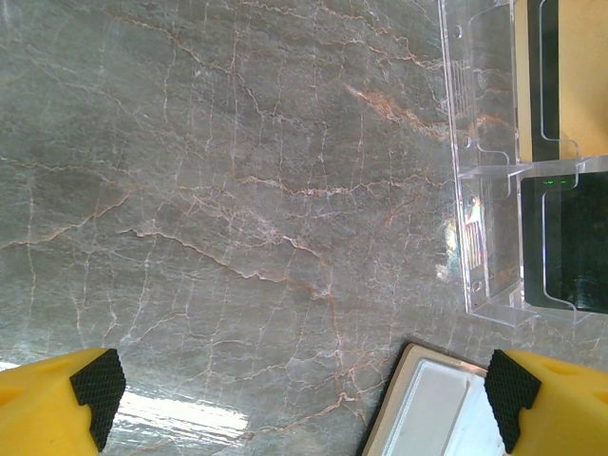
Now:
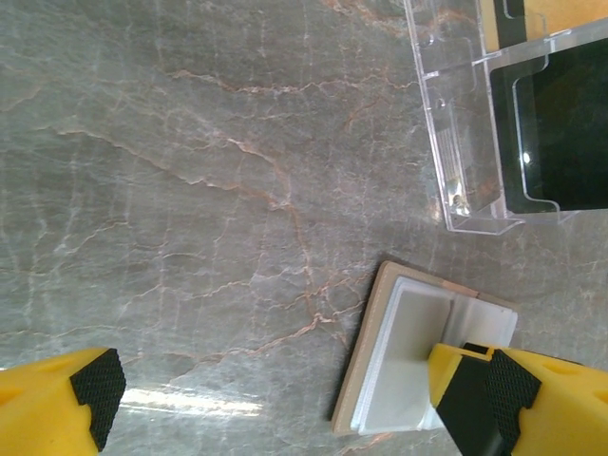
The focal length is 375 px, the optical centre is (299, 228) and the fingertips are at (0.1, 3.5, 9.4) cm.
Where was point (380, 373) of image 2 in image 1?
[396, 448]
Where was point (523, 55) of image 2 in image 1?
[555, 171]
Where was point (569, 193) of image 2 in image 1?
[586, 297]
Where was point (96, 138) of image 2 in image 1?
[169, 238]
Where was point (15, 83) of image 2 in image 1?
[107, 192]
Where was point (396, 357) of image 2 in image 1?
[412, 433]
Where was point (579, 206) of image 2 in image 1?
[594, 309]
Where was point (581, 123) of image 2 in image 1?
[603, 238]
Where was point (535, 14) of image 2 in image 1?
[569, 140]
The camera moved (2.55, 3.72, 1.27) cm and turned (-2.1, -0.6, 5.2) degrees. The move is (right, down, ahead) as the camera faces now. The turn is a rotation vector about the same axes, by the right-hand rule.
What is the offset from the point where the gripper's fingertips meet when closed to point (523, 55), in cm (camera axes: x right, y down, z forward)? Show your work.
Match in image 1: (555, 171)
Lens distortion: small
With the camera's turn undone = (555, 171) rotated by (2.1, 0.6, -5.2) degrees = (556, 133)
Disparity in y = 133 − 55 = 78 px
Pixels from centre = 133 − 228 = -95 px
Depth = (focal length × move down − pixels from centre × move ahead) / disparity = (375 × 3.72 − (-95) × 1.27) / 78 = (1395 − (-120.65)) / 78 = 1515.65 / 78 = 19.4 cm
Right of the camera ≈ 11.7 cm
Down from the camera ≈ -9.1 cm
From the fingertips = (right, down, depth) − fingertips = (11.7, -9.1, 19.4) − (0.1, 3.5, 9.4) = (11.6, -12.6, 10.0) cm
Between the fingers? no
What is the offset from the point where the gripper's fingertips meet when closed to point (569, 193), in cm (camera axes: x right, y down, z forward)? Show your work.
Match in image 1: (586, 297)
Lens distortion: small
With the camera's turn undone = (586, 297) rotated by (2.1, 0.6, -5.2) degrees = (595, 257)
Disparity in y = 257 − 193 = 64 px
Pixels from centre = 257 − 228 = 29 px
Depth = (focal length × move down − pixels from centre × move ahead) / disparity = (375 × 3.72 − 29 × 1.27) / 64 = (1395 − 36.83) / 64 = 1358.17 / 64 = 21.2 cm
Right of the camera ≈ 15.5 cm
Down from the camera ≈ -2.0 cm
From the fingertips = (right, down, depth) − fingertips = (15.5, -2.0, 21.2) − (0.1, 3.5, 9.4) = (15.4, -5.5, 11.8) cm
Between the fingers? no
